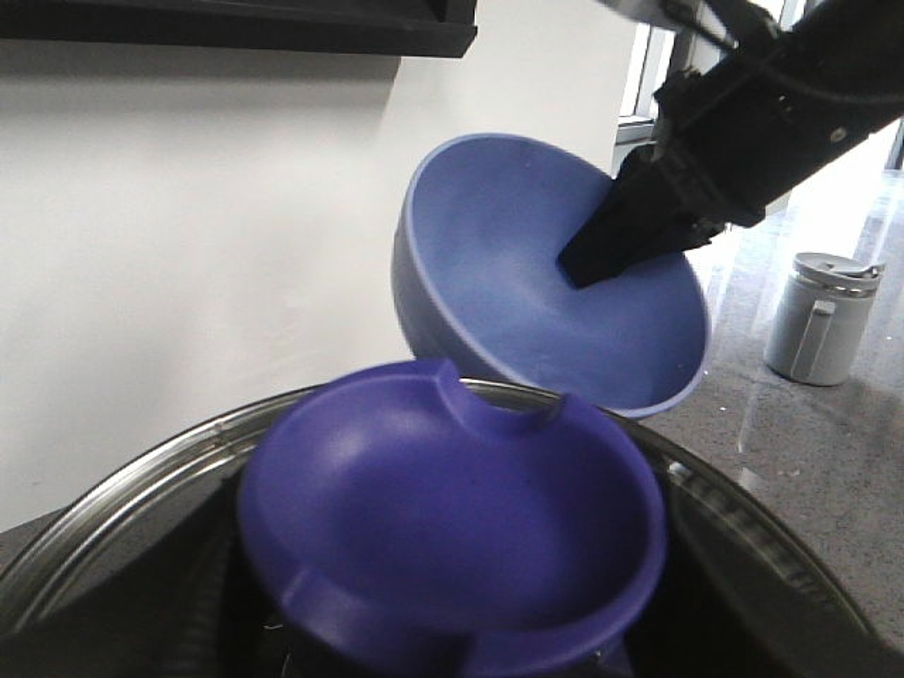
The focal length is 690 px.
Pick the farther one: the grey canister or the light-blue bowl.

the grey canister

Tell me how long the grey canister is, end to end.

approximately 13.8cm

